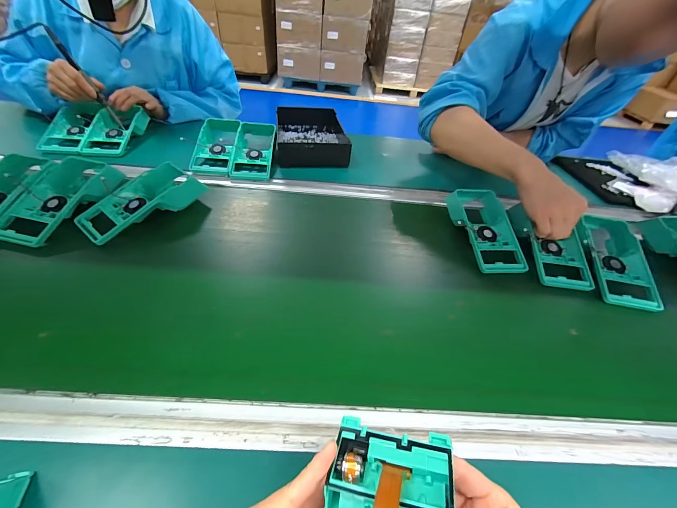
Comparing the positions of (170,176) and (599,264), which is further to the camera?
(170,176)

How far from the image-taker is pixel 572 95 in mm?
700

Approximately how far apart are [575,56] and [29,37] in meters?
1.205

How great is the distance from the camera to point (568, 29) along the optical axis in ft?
1.996

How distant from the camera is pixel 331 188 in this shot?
617 millimetres

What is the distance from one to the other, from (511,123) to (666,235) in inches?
15.76

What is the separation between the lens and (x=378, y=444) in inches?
7.63

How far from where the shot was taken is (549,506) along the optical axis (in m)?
0.608

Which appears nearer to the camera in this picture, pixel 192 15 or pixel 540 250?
pixel 540 250

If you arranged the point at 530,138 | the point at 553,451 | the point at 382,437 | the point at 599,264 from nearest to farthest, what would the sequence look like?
1. the point at 382,437
2. the point at 553,451
3. the point at 599,264
4. the point at 530,138

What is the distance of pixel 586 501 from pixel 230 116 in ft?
4.077

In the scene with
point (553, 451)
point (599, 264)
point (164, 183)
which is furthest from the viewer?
point (164, 183)

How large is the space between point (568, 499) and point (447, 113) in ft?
2.600

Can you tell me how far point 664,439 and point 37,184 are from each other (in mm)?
876

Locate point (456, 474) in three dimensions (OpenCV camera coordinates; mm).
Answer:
(79, 148, 202)

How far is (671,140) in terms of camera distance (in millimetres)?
1042

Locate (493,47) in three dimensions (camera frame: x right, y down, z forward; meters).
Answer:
(0.316, -0.421, 0.611)

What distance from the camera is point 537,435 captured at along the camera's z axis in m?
0.295

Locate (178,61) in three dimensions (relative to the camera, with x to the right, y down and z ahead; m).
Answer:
(-0.415, -0.499, 0.780)

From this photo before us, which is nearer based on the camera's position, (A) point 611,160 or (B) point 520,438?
(B) point 520,438

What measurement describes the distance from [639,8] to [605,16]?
0.052 m

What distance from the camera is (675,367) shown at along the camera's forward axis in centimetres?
45.5

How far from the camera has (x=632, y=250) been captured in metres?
0.499
